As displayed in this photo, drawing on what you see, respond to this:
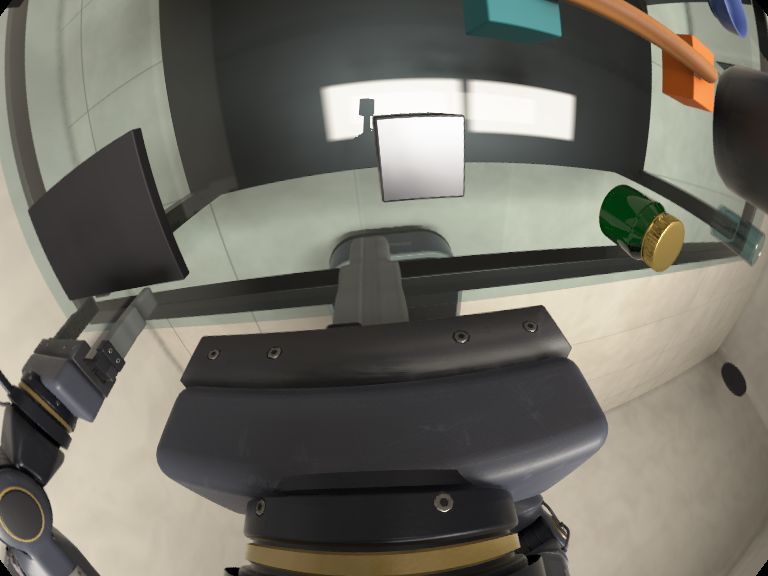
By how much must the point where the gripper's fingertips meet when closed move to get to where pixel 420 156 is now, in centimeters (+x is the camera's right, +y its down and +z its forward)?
(3.2, -6.7, 1.1)

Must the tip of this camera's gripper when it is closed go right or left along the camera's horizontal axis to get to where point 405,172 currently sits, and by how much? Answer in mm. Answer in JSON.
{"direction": "right", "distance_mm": 22}

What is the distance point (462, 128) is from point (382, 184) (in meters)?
0.067

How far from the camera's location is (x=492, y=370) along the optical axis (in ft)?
0.206

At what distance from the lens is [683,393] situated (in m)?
2.285

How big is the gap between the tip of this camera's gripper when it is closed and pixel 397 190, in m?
0.055

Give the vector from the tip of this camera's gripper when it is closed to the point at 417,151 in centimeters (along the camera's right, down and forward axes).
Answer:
(3.0, -6.9, 0.9)

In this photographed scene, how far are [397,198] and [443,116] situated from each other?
0.065m

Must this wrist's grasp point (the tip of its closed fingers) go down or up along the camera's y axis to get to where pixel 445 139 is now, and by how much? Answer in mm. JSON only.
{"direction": "up", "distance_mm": 77}

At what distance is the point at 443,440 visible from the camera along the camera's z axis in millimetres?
49

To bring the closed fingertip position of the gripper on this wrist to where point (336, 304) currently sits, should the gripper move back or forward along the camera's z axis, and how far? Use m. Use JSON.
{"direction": "back", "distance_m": 0.054}

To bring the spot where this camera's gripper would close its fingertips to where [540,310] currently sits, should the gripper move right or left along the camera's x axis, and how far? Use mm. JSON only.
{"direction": "right", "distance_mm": 55}

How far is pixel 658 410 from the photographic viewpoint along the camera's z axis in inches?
89.52

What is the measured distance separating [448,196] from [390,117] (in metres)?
0.069

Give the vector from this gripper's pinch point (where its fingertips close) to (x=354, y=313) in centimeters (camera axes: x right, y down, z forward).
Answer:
(-0.3, 3.0, -6.0)

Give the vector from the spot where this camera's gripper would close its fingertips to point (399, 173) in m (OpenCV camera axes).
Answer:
(0.018, -0.056, 0.017)

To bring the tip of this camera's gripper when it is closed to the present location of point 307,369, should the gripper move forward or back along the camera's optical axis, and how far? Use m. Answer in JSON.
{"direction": "back", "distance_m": 0.095}

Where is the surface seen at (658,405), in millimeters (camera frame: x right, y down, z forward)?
(3755, 1607, 2329)

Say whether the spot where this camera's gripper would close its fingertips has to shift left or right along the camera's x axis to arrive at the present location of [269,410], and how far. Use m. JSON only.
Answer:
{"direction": "left", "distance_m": 0.018}

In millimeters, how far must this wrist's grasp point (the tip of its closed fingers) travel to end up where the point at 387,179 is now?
57
